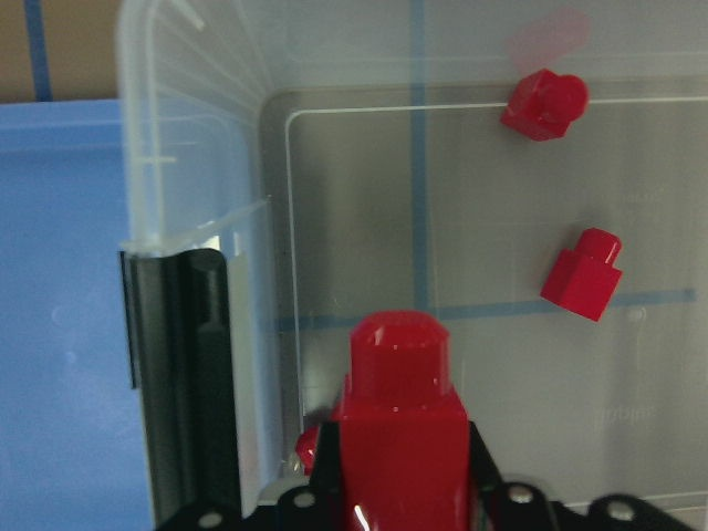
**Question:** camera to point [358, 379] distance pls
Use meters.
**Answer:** 0.138 m

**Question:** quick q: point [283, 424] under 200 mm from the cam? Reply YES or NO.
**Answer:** NO

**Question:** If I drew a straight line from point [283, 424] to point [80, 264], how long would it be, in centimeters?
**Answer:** 17.7 cm

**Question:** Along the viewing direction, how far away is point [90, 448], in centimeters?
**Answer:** 36.8 cm

